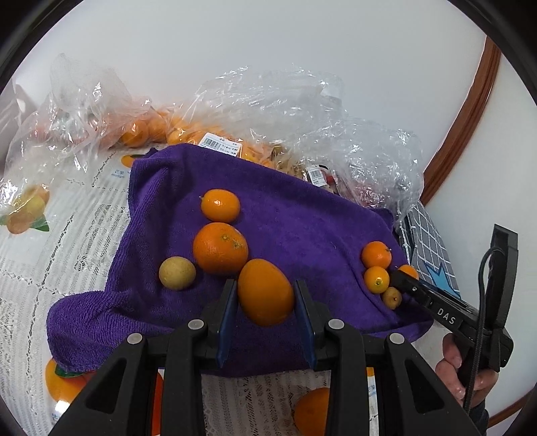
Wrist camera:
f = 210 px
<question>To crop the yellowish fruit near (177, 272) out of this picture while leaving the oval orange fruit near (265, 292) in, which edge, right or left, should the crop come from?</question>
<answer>left</answer>
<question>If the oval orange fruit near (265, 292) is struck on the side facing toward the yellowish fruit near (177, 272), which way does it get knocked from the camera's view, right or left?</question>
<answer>right</answer>
